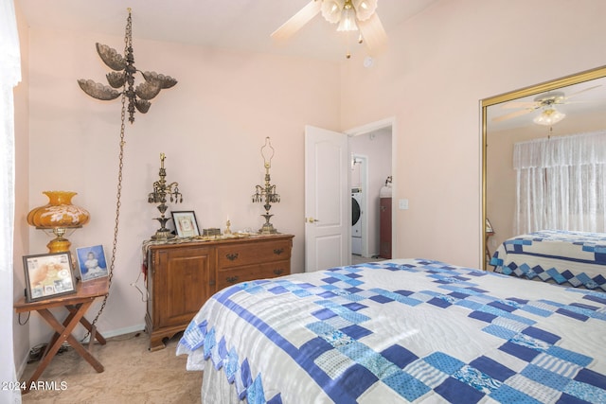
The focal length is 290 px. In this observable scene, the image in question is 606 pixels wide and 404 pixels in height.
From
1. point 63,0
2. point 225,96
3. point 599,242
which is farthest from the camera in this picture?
point 225,96

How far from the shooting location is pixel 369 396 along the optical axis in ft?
2.14

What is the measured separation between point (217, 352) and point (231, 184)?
2.17 metres

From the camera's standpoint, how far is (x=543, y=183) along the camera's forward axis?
2.07m

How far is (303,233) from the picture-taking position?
3.67 meters

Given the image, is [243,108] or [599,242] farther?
[243,108]

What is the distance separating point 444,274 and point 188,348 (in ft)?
4.56

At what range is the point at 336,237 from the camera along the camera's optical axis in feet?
12.2

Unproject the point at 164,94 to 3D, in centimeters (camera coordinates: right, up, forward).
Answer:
(-135, 105, 284)

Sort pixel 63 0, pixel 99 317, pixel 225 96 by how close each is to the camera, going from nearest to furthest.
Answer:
pixel 63 0, pixel 99 317, pixel 225 96

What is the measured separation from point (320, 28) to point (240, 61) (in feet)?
3.09

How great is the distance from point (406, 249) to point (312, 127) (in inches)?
68.7

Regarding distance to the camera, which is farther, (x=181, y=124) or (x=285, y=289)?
(x=181, y=124)

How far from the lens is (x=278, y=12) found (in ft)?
8.41

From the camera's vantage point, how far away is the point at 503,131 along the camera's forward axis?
7.52 feet

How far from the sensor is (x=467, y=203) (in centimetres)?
250

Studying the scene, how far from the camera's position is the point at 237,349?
1.07m

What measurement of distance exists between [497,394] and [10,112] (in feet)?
6.34

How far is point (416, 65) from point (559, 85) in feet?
3.99

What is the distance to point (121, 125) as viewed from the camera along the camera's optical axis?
2.67 meters

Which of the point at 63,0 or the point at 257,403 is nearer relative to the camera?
the point at 257,403

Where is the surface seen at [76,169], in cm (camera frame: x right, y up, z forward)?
(-193, 27, 249)

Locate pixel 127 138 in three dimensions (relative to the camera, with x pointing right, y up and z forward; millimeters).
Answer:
(-1612, 582, 2689)
